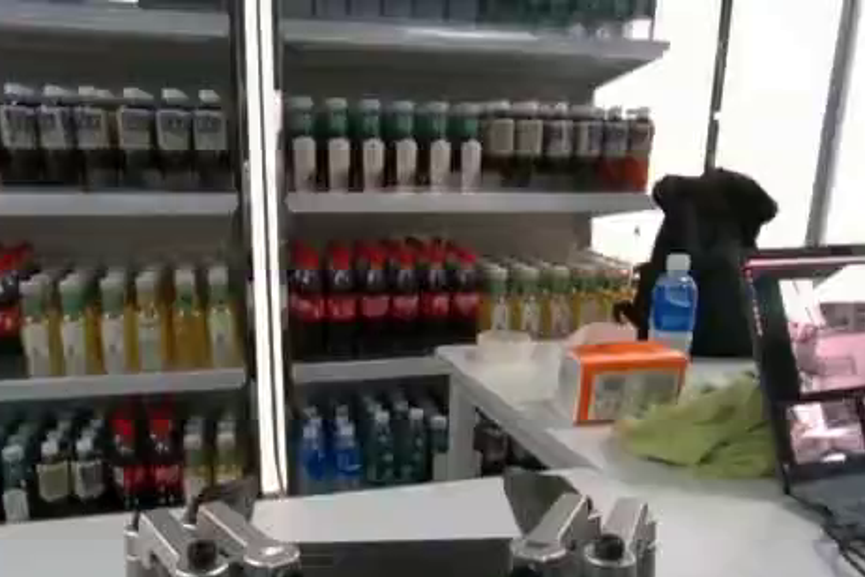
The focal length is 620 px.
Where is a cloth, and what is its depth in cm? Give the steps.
Position in the image: (706, 431)
Edges: (682, 395), (706, 474)
Size in the image = √((706 − 682)² + (474 − 395)²) = 83 px
Real size ≈ 8.9 cm
Depth = focal length × real size ÷ size in the image = 620 × 8.9 ÷ 83 = 66.5 cm
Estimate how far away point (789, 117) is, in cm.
213.5
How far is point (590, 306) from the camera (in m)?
1.462
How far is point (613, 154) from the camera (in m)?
1.419
